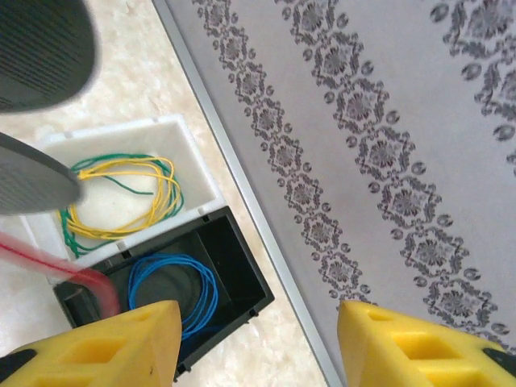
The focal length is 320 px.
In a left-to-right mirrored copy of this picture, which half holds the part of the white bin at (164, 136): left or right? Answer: right
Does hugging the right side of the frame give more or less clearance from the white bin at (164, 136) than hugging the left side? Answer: more
